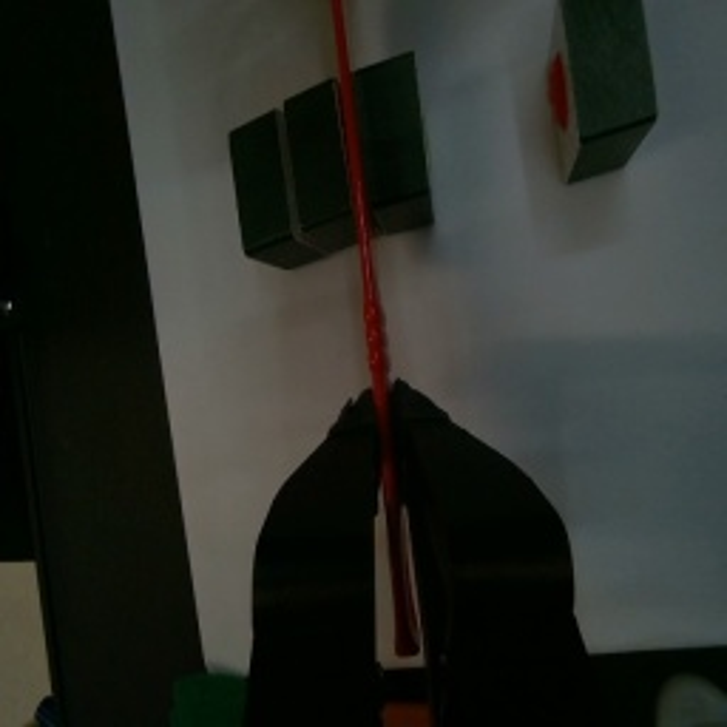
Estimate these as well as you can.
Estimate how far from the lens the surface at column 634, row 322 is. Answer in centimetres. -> 15.4 cm
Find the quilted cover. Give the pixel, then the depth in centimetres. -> not found
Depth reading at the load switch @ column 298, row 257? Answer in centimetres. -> not in this picture
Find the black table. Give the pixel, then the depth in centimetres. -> column 52, row 370, 23.4 cm
